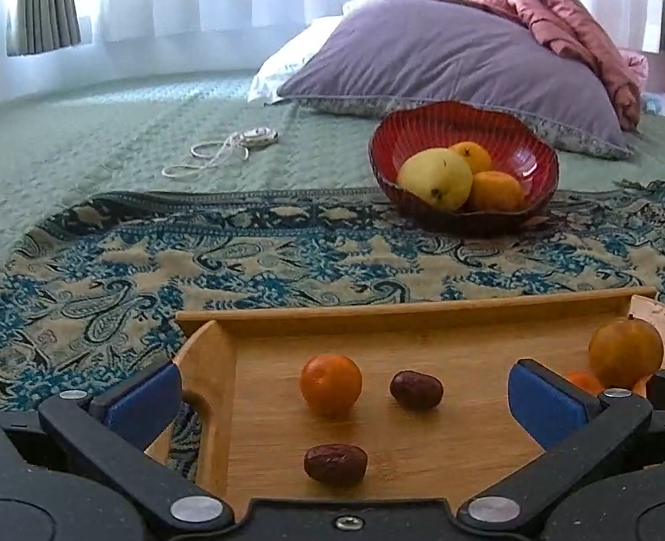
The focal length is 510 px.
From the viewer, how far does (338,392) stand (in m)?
0.274

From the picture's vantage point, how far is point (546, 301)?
0.356 metres

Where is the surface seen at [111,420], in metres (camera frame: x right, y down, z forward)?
(-0.046, 0.032, 0.096)

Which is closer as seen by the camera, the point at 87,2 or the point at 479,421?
the point at 479,421

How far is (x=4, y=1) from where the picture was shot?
1194 millimetres

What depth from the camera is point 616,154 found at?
2.521ft

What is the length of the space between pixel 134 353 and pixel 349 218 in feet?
0.883

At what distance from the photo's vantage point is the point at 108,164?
27.49 inches

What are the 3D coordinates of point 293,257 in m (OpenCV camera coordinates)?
(-0.035, -0.012, 0.452)

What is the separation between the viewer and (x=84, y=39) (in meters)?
1.441

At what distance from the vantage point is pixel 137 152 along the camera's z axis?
0.774 m

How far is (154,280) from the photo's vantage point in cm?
41.1

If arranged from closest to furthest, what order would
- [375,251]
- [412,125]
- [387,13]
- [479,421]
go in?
[479,421] < [375,251] < [412,125] < [387,13]

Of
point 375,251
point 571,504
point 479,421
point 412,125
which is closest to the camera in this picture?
point 571,504

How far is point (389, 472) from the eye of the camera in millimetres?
250

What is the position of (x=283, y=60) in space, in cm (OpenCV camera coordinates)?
(-11.5, -47.8, 108.7)

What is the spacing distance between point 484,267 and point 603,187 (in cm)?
34.8

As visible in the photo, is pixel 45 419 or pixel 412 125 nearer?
pixel 45 419

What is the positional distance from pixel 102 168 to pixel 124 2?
1.081m

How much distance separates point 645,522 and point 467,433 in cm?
23.1

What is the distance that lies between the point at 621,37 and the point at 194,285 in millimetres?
1705

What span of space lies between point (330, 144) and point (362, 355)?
1.734 feet

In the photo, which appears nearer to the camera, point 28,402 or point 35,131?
point 28,402
